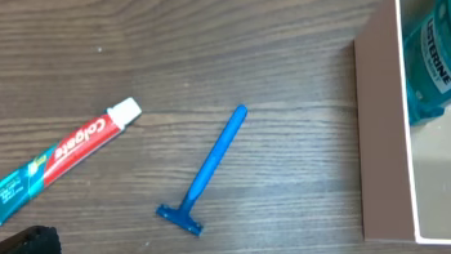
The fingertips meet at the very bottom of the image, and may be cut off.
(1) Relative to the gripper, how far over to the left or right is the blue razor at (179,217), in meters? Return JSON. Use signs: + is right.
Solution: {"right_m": -0.062}
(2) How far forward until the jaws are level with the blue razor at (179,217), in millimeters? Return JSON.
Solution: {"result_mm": 193}
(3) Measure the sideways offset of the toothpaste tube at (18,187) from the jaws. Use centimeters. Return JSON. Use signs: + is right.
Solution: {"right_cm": -19.2}
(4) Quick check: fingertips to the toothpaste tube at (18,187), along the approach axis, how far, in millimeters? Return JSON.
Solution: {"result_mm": 200}
